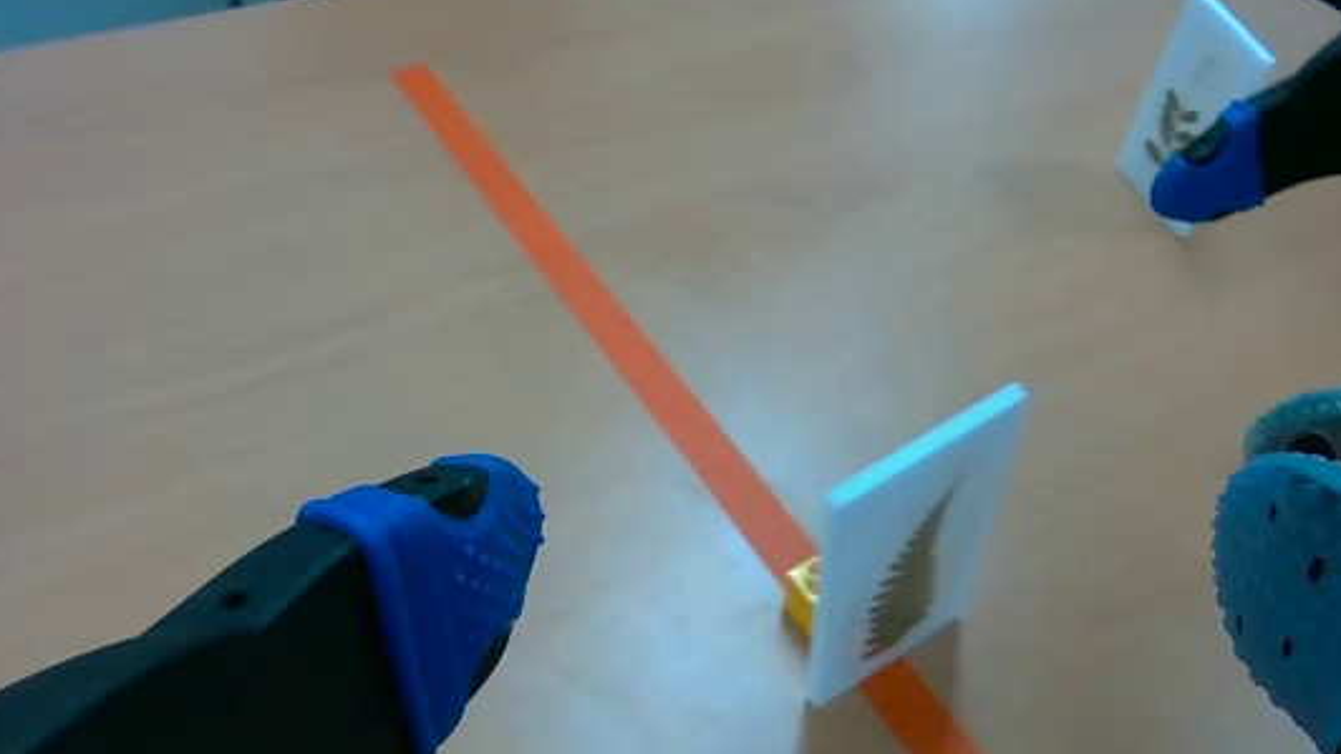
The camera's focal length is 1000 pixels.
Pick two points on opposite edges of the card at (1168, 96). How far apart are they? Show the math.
Real span ~ 8.0 cm
Opposite edges: (1128, 137), (1241, 26)
Span in the image = sqrt((1241 - 1128)**2 + (137 - 26)**2) = 158 px
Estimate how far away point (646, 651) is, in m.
0.32
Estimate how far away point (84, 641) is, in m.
0.30
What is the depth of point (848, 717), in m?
0.31
